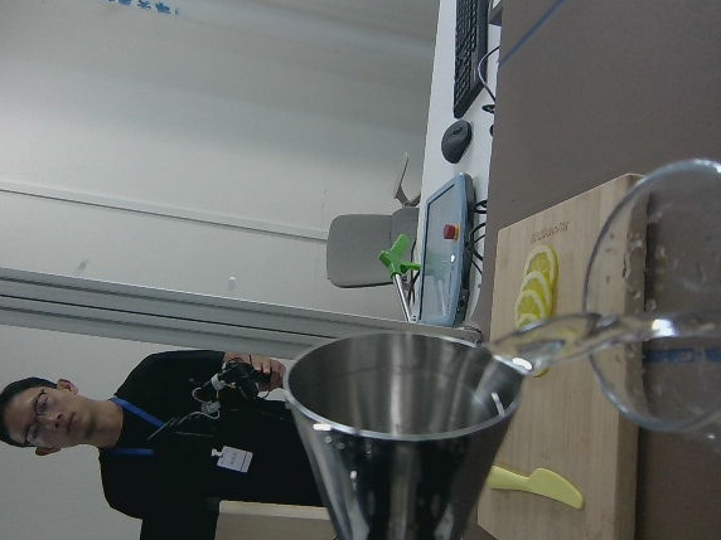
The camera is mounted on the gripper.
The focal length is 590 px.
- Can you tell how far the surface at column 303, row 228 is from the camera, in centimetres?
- 264.9 centimetres
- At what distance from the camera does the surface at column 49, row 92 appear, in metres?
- 2.527 metres
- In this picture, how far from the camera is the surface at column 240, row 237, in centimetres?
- 260.0 centimetres
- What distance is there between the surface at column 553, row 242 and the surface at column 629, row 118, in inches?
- 4.9 inches
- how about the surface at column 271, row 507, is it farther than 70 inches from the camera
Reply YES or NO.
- NO
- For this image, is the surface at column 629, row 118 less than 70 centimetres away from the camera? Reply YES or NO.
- YES
